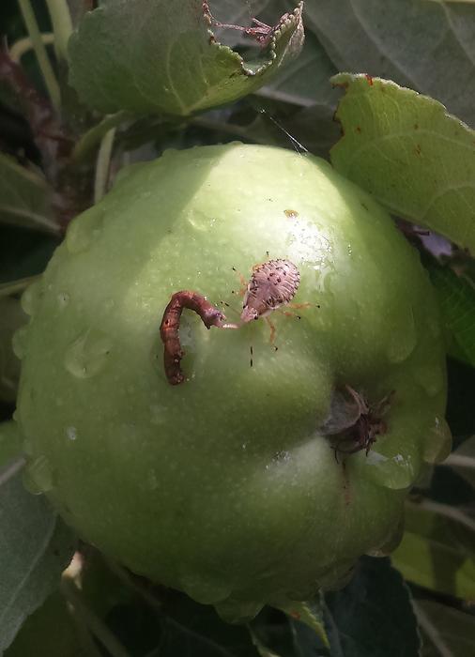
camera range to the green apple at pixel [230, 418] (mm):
179
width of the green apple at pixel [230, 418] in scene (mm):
57
